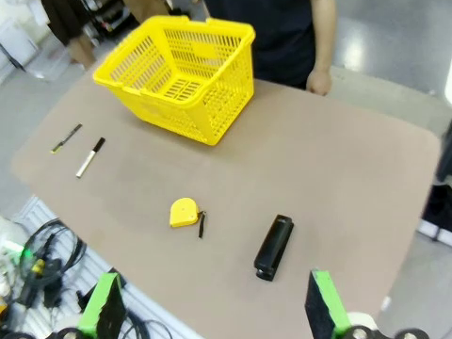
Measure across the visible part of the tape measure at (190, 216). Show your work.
Actual span ≈ 8.2 cm
Edge pixels: (170, 208), (205, 222)
Span in the image = √((205 − 170)² + (222 − 208)²) = 38 px
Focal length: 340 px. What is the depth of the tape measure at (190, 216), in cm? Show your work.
Depth = focal length × actual span ÷ span in the image = 340 × 8.2 ÷ 38 = 73.4 cm
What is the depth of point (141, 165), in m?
0.849
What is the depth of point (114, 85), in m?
0.748
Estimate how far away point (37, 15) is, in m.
2.031
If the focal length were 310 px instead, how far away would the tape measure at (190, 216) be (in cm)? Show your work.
Depth = focal length × actual span ÷ span in the image = 310 × 8.2 ÷ 38 = 66.9 cm
